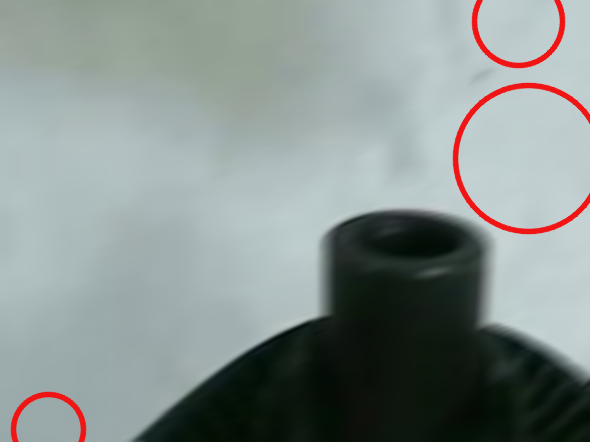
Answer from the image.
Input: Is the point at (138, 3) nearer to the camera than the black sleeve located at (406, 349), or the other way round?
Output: black sleeve located at (406, 349)
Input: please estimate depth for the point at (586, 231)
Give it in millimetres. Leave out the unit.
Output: 163
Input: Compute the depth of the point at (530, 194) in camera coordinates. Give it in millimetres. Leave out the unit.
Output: 162
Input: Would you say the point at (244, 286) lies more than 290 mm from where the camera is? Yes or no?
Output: no
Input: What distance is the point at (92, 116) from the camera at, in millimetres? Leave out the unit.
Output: 164
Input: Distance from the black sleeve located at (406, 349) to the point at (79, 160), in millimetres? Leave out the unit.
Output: 76
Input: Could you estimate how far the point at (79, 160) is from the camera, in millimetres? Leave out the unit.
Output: 167
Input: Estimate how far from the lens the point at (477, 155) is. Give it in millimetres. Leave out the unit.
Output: 161
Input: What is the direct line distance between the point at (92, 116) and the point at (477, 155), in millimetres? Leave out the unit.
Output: 63
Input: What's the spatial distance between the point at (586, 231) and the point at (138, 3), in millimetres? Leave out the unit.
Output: 82
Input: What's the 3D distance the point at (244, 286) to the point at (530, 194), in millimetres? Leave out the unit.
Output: 51
